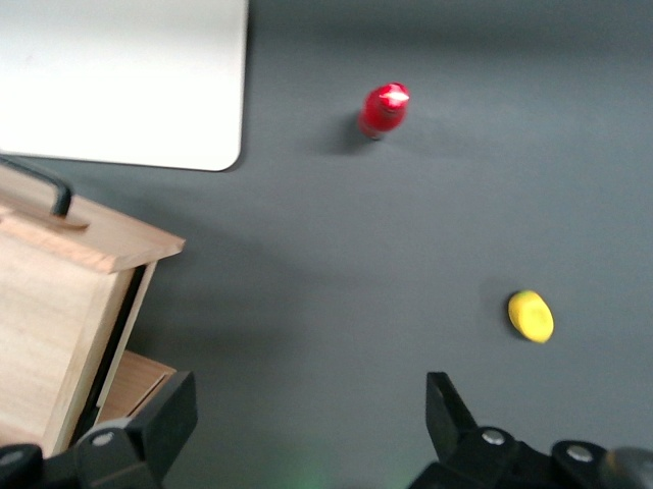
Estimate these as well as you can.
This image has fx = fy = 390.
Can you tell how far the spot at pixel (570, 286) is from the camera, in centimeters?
The depth is 62.1 cm.

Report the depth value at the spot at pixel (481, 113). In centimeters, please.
It's roughly 58.1 cm from the lens.

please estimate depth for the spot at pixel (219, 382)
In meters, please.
It's about 0.636 m away.

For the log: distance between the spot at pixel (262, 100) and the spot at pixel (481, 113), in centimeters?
approx 32.3 cm

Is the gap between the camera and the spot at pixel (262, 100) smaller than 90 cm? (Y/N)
Y

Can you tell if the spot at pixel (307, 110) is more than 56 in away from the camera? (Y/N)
N

